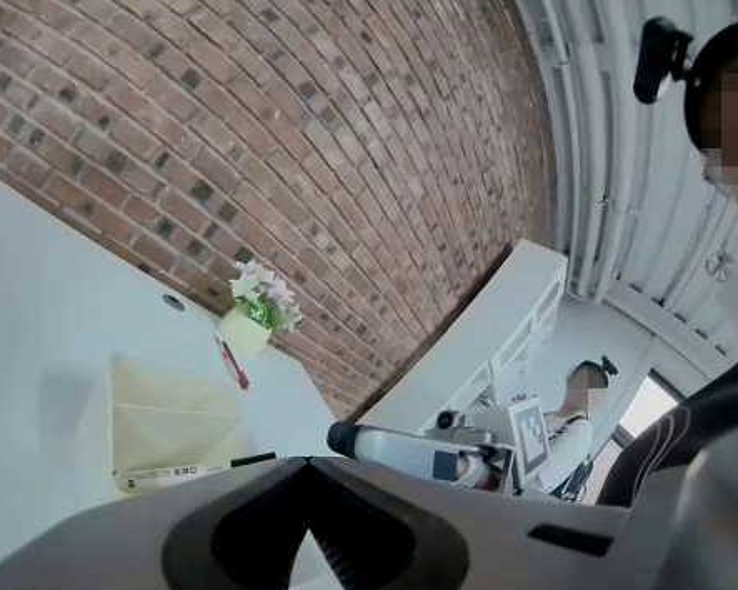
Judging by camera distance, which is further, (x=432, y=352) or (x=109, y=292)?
(x=432, y=352)

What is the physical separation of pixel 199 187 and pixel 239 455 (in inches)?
21.84

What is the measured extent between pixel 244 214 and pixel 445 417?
589mm

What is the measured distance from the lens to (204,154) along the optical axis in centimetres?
44.6

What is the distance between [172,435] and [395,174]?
832mm

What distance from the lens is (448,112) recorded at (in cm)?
79.2

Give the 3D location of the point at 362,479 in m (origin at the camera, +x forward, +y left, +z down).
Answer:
(0.077, 0.000, 0.066)

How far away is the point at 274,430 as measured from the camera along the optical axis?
1.214 ft

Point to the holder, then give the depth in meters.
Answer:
[169, 412], 0.126 meters

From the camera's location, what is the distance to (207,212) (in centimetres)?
49.8

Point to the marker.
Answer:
(185, 475)

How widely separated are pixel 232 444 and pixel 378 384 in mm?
1116

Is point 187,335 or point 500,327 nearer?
point 187,335

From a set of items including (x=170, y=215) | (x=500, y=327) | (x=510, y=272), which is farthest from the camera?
(x=510, y=272)

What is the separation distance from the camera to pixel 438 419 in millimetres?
232

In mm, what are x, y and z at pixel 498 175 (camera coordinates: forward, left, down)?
(1090, -595, -539)

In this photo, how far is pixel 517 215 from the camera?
52.21 inches

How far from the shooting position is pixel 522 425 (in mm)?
180

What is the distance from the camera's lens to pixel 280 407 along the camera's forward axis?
45.5 centimetres
